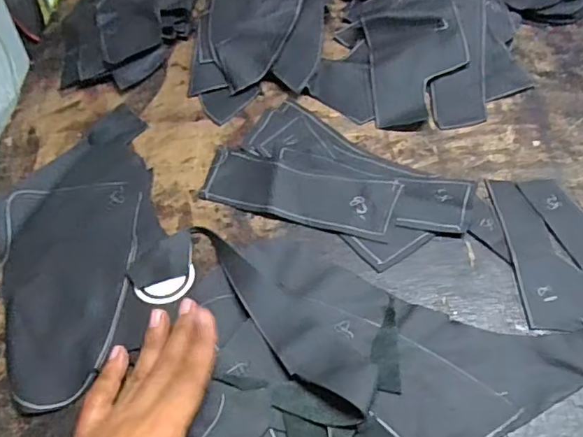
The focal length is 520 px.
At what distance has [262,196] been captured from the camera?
382 millimetres

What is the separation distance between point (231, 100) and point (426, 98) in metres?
0.163

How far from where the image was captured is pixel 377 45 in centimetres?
44.9

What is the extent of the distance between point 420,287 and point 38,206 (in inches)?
11.12

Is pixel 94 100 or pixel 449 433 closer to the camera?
pixel 449 433

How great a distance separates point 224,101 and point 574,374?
1.077ft

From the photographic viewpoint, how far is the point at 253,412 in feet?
0.953

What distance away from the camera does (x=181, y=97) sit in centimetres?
45.5

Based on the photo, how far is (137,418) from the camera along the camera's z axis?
0.257 metres

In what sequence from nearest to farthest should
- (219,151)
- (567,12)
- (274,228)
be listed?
(274,228) < (219,151) < (567,12)

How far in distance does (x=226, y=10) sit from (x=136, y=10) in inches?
3.30

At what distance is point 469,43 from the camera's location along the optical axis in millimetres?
433

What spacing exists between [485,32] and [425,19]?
0.051m

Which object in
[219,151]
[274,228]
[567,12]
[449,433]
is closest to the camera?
[449,433]

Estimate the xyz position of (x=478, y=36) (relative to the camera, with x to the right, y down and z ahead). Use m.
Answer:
(0.156, -0.152, 0.435)

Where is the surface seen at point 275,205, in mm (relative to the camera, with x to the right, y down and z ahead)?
(-11, -9, 376)

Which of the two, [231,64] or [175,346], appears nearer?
[175,346]

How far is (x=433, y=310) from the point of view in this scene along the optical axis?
32.3 centimetres

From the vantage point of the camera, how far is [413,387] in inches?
11.67

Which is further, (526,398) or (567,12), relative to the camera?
(567,12)

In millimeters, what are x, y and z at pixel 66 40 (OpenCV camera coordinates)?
(-211, -167, 502)

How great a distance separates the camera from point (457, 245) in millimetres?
352

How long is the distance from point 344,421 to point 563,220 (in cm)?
20.7
